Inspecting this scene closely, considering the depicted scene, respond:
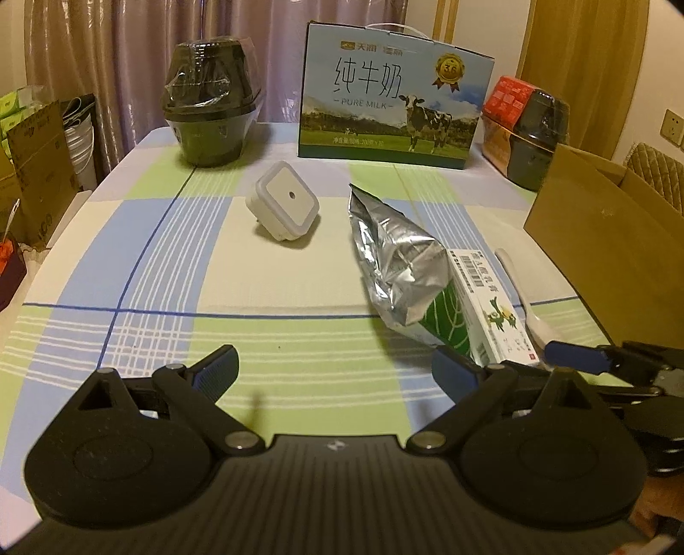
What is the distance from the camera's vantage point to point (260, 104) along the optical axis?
0.41 m

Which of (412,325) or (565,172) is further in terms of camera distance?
(565,172)

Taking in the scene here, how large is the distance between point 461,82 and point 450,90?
0.02 meters

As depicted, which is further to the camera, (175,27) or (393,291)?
(175,27)

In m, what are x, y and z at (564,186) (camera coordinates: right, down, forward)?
(0.264, -0.098, 0.292)

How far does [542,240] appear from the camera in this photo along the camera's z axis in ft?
1.12

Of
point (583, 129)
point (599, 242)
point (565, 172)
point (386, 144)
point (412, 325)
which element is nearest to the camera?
point (412, 325)

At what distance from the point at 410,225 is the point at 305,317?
0.376ft

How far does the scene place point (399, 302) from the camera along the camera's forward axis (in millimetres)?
204

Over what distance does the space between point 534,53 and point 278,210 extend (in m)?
0.68

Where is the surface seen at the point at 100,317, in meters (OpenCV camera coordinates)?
(-0.194, 0.038, 0.206)

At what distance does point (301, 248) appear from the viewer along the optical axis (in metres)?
0.30

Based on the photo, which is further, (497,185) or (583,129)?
(583,129)

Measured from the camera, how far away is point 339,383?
20.2 cm

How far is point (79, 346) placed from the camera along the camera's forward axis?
18.3 cm

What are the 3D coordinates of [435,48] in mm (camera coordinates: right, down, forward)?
(134, -304, 340)

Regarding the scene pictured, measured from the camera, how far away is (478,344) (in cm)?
21.6

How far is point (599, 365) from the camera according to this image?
0.505 feet

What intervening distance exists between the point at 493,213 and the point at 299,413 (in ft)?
1.18

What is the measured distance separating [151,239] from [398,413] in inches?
10.78

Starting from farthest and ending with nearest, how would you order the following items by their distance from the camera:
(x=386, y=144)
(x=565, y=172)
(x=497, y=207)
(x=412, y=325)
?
1. (x=386, y=144)
2. (x=497, y=207)
3. (x=565, y=172)
4. (x=412, y=325)

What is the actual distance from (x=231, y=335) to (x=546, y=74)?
2.655ft

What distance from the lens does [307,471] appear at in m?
0.05
